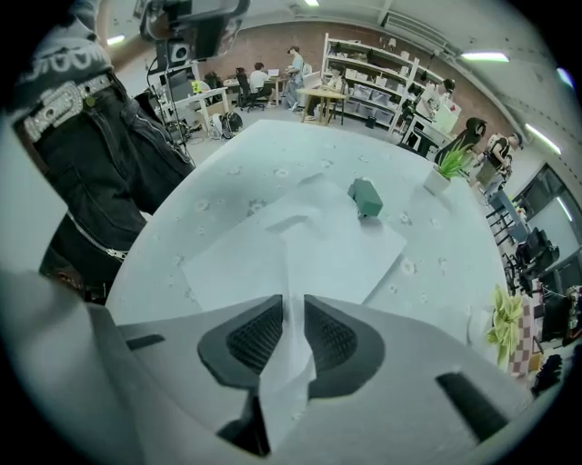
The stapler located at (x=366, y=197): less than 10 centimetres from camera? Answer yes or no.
No.

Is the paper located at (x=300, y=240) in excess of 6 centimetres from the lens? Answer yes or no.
Yes.

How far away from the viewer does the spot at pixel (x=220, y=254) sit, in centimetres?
Close to 13.5 centimetres.

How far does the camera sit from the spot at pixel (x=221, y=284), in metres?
The depth is 0.119 metres.

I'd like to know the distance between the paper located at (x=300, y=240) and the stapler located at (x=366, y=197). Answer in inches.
Roughly 3.5 inches in a straight line.

